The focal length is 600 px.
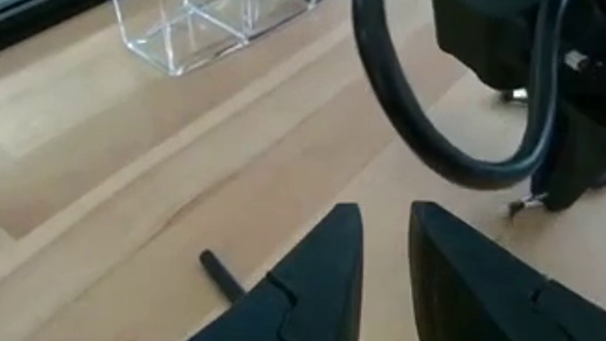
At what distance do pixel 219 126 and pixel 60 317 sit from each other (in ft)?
0.425

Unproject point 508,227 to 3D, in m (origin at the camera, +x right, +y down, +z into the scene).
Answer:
(0.097, 0.026, 0.284)

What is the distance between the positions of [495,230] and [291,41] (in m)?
0.185

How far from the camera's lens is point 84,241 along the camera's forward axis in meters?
0.277

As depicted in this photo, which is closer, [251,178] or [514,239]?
[514,239]

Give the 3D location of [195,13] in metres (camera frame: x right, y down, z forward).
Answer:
(-0.075, -0.109, 0.412)

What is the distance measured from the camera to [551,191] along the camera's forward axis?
0.922 feet

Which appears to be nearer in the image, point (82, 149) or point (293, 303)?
point (293, 303)

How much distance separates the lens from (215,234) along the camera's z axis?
28.0cm

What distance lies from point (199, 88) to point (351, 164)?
0.354ft

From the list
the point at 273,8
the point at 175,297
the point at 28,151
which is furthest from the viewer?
the point at 273,8

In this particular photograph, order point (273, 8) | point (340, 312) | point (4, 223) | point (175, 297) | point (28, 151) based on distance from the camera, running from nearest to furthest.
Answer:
point (340, 312) → point (175, 297) → point (4, 223) → point (28, 151) → point (273, 8)

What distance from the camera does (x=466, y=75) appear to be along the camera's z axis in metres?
0.369

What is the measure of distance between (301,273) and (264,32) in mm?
341

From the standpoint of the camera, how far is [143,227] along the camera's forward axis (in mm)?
284

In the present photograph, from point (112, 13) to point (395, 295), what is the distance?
287 millimetres

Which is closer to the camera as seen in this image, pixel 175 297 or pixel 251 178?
pixel 175 297

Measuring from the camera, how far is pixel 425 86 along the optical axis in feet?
1.184

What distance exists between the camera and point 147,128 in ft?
1.087

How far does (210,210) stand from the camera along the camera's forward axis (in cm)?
29.0

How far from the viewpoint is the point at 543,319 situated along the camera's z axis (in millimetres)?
64

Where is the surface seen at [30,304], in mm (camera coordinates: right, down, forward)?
(-113, 55, 254)

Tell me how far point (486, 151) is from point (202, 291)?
0.543 ft
